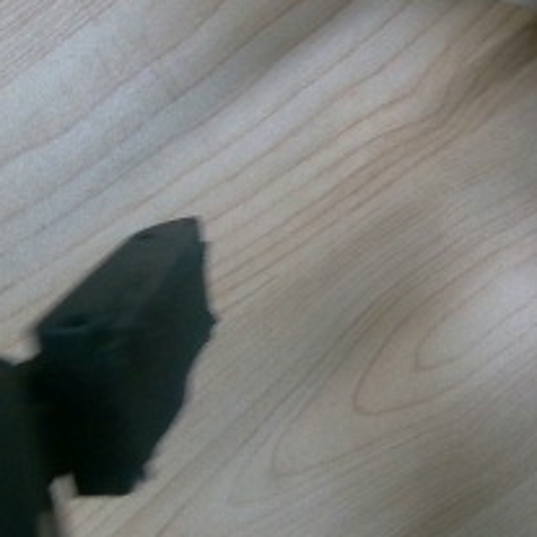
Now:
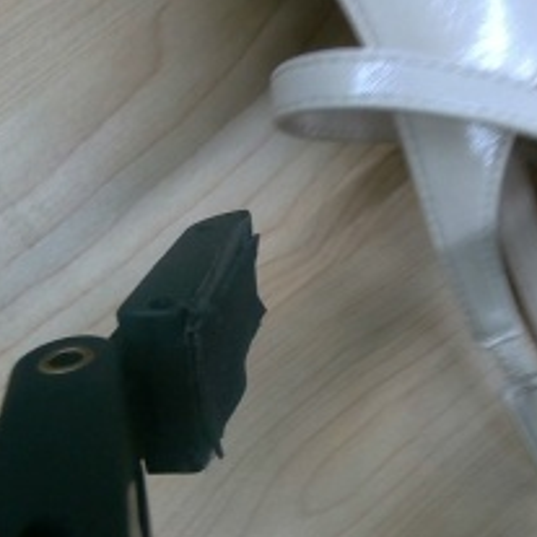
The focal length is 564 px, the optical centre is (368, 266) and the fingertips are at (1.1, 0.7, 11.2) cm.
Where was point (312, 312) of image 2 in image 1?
[437, 180]
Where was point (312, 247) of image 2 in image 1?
[441, 117]
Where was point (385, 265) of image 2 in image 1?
[509, 139]
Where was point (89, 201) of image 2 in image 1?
[231, 58]
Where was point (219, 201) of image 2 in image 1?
[353, 66]
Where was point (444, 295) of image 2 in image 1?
out of view
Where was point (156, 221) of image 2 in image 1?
[294, 82]
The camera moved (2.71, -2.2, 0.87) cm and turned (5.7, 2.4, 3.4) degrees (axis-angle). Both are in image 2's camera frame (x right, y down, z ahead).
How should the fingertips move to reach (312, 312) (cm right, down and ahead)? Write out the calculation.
Same point in image 1: (437, 180)
Lens distortion: small
With the camera's turn undone = (437, 180) rotated by (-5.7, -2.4, -3.4) degrees = (409, 234)
Disparity in x = 409 - 312 = 97 px
Pixels from centre = 409 - 368 = 41 px
Depth = (focal length · move right - pixels from centre · move ahead) / disparity = (564 · 2.71 - 41 · 0.87) / 97 = (1528.44 - 35.67) / 97 = 1492.77 / 97 = 15.4 cm
Right of the camera = (x - centre x) · depth / focal length = (312 - 368) · 15.4 / 564 = -1.5 cm
Down from the camera = (y - centre y) · depth / focal length = (312 - 266) · 15.4 / 564 = 1.3 cm
From the fingertips = (right, down, depth) - fingertips = (-1.5, 1.3, 15.4) - (1.1, 0.7, 11.2) = (-2.6, 0.6, 4.2) cm
Is that point where the fingertips would close? no
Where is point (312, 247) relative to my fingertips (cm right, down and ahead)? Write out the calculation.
Same point in image 1: (441, 117)
Lens distortion: small
With the camera's turn undone = (441, 117) rotated by (-5.7, -2.4, -3.4) degrees = (409, 173)
Disparity in x = 409 - 312 = 97 px
Pixels from centre = 409 - 368 = 41 px
Depth = (focal length · move right - pixels from centre · move ahead) / disparity = (564 · 2.71 - 41 · 0.87) / 97 = (1528.44 - 35.67) / 97 = 1492.77 / 97 = 15.4 cm
Right of the camera = (x - centre x) · depth / focal length = (312 - 368) · 15.4 / 564 = -1.5 cm
Down from the camera = (y - centre y) · depth / focal length = (247 - 266) · 15.4 / 564 = -0.5 cm
From the fingertips = (right, down, depth) - fingertips = (-1.5, -0.5, 15.4) - (1.1, 0.7, 11.2) = (-2.6, -1.2, 4.2) cm
Is that point where the fingertips would close? no
